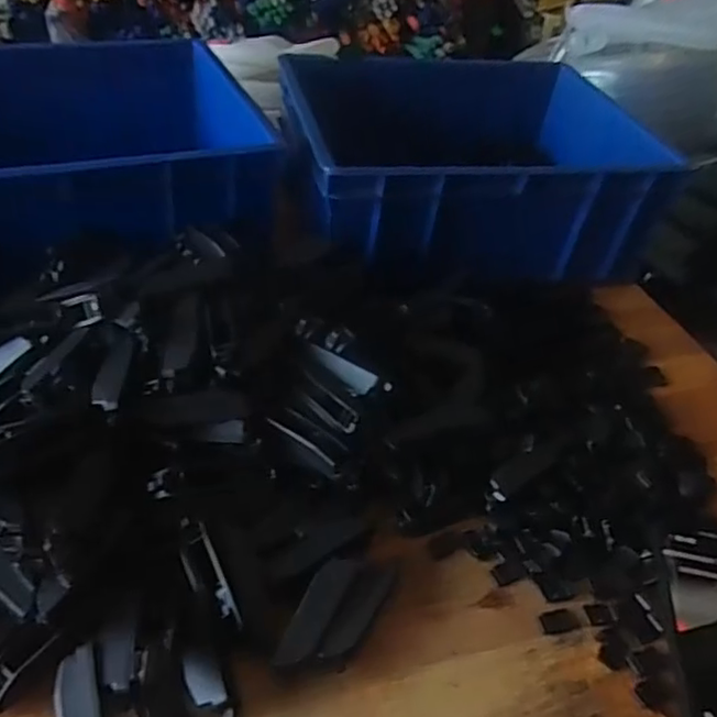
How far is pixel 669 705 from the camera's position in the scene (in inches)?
13.55

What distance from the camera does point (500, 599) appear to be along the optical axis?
0.387m

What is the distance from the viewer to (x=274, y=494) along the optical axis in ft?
1.317

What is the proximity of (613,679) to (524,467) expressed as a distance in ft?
0.429

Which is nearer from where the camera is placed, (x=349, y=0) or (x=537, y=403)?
(x=537, y=403)

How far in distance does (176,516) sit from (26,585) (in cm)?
8.0

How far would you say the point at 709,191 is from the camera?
764 millimetres

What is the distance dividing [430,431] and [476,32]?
70.92 inches

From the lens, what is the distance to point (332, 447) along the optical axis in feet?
1.281

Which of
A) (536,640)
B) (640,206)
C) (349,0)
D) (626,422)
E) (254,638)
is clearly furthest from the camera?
(349,0)

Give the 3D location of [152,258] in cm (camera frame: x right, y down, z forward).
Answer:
(-15.9, -7.7, 50.3)

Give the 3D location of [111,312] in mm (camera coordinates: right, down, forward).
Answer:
(-159, -29, 418)

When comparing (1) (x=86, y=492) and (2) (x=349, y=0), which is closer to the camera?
(1) (x=86, y=492)

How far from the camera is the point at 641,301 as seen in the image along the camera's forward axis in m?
0.633

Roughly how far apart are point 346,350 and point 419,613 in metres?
0.169

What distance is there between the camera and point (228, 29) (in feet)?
5.679

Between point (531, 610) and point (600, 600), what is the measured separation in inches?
1.75

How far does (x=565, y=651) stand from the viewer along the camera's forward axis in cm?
36.7

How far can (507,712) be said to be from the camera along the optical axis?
34.0 centimetres

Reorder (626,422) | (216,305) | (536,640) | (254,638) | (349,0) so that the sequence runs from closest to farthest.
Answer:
(254,638) → (536,640) → (216,305) → (626,422) → (349,0)

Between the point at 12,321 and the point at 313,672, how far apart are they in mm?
289

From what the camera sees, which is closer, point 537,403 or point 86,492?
point 86,492

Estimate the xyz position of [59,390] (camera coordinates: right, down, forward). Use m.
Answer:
(-0.186, 0.020, 0.406)
